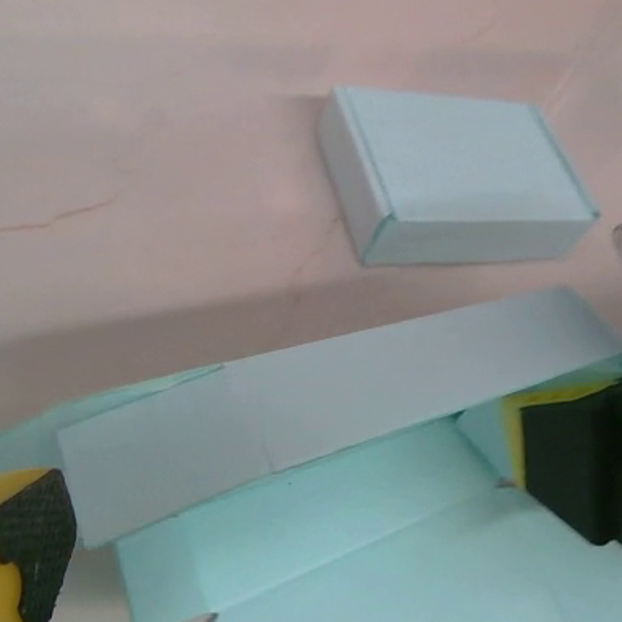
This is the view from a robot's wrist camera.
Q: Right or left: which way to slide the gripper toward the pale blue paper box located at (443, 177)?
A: right
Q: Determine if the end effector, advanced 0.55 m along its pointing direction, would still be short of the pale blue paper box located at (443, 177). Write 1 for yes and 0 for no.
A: 0
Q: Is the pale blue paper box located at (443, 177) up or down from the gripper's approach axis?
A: down
